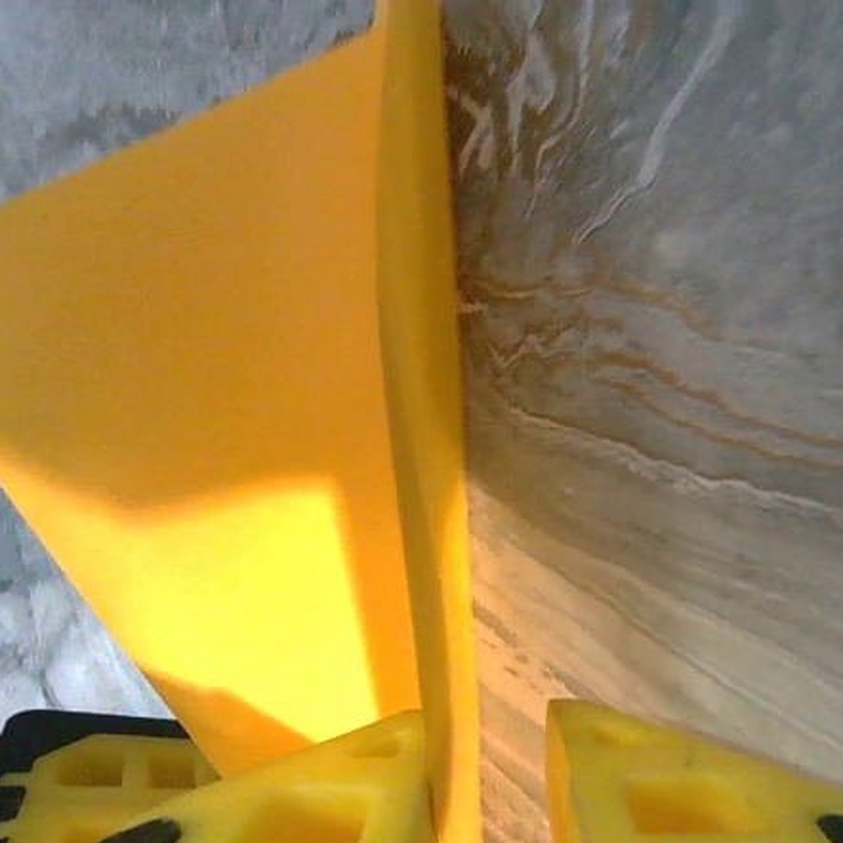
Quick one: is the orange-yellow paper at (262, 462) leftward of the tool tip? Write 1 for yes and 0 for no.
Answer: 1
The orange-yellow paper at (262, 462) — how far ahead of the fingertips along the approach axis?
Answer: 4.6 cm
